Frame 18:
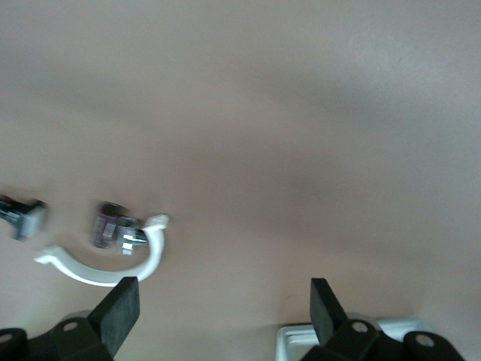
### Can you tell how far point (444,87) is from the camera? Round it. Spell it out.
Thirty-five centimetres.

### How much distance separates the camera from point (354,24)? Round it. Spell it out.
Thirty-one centimetres.

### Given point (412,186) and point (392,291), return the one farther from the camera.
Point (392,291).

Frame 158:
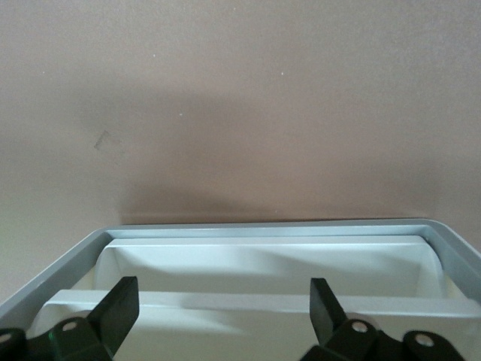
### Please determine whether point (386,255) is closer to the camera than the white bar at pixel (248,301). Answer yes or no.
No.

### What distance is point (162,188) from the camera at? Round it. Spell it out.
Twenty-five centimetres.

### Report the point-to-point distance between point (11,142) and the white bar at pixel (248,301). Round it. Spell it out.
Twenty-five centimetres.

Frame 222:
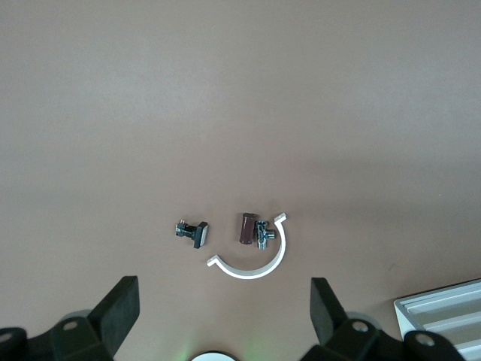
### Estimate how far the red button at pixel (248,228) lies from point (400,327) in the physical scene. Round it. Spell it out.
Forty-two centimetres.

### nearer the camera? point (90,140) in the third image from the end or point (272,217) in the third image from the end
Point (90,140) in the third image from the end.

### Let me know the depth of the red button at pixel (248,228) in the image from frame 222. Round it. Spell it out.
Sixty-one centimetres.

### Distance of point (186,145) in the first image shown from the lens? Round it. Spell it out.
Thirty-seven centimetres.

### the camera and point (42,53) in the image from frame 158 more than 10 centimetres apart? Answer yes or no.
Yes.

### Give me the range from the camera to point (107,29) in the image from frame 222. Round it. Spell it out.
Fifty-five centimetres.

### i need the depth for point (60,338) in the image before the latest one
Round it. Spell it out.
Ten centimetres.

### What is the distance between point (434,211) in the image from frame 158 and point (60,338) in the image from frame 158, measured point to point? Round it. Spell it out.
Twenty-four centimetres.

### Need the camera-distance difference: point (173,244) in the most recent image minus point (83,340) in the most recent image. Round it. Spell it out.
Fifty-four centimetres.

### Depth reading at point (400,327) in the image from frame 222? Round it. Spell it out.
Sixty-six centimetres.

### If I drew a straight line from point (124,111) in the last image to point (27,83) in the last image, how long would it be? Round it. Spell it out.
Twenty centimetres.

